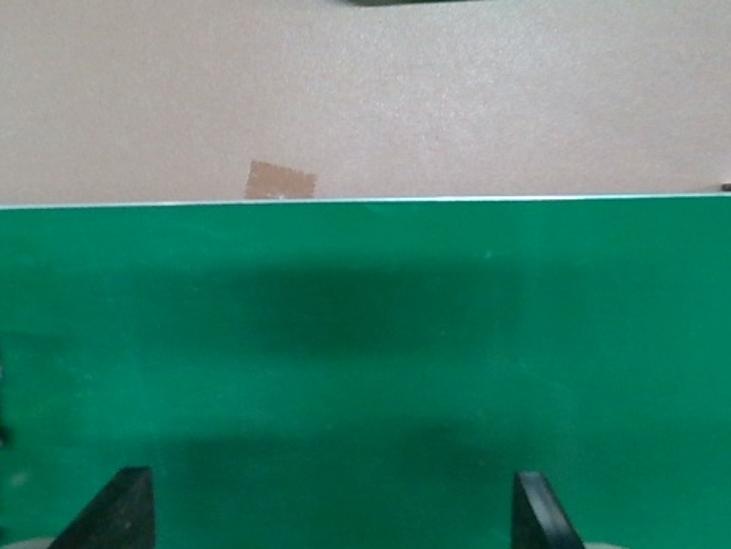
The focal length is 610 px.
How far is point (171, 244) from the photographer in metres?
0.201

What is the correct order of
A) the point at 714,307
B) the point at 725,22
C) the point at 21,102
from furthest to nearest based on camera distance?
the point at 21,102, the point at 725,22, the point at 714,307

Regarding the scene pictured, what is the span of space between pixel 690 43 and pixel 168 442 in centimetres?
25.6

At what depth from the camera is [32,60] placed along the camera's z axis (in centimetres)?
26.6

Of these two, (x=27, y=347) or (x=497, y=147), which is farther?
(x=497, y=147)

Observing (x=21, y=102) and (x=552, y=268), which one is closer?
(x=552, y=268)

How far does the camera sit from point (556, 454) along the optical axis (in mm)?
204

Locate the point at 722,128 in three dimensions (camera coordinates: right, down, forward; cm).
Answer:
(15.0, -6.1, 25.2)

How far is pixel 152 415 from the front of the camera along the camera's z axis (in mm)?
211

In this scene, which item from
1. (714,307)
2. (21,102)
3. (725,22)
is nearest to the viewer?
(714,307)

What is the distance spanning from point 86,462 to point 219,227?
3.80 inches

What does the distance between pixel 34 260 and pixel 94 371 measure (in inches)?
1.65

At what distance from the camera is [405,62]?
0.256 metres

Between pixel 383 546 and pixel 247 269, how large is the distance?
0.107 meters

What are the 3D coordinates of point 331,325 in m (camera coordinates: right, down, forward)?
(-0.011, 0.017, 0.202)

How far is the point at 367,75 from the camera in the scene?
0.258 metres

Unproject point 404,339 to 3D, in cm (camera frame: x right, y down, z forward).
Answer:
(1.3, 2.1, 20.1)

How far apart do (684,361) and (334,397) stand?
0.379ft

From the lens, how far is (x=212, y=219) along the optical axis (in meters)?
0.199

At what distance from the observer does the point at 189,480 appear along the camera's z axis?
0.214 m

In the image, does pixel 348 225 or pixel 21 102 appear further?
pixel 21 102

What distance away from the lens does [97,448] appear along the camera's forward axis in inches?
8.42

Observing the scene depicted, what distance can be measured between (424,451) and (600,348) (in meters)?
0.067
